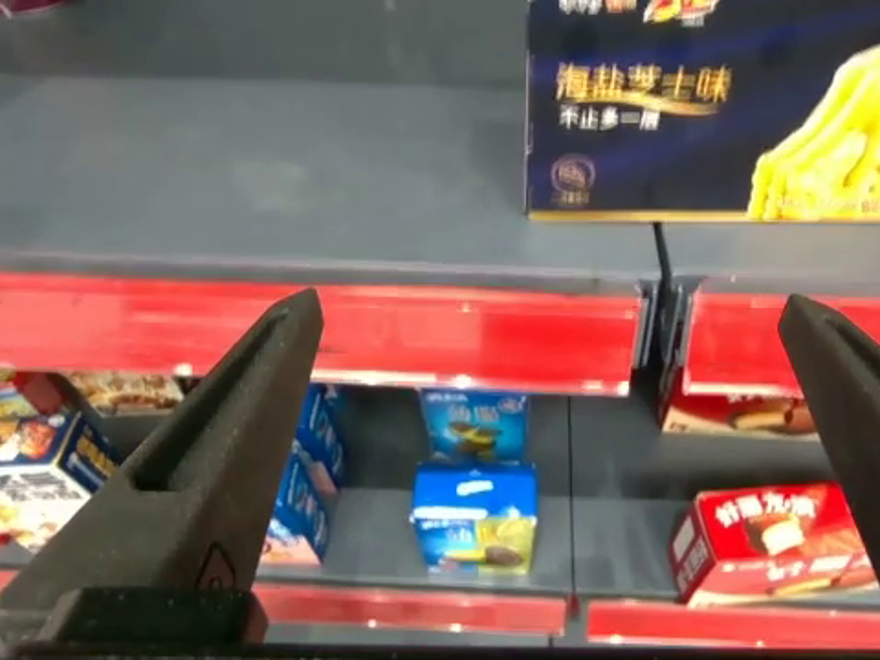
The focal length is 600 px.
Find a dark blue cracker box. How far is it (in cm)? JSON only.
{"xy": [475, 420], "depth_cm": 57.1}
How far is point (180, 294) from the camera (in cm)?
23.6
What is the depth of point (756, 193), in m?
0.25
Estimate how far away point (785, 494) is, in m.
0.51
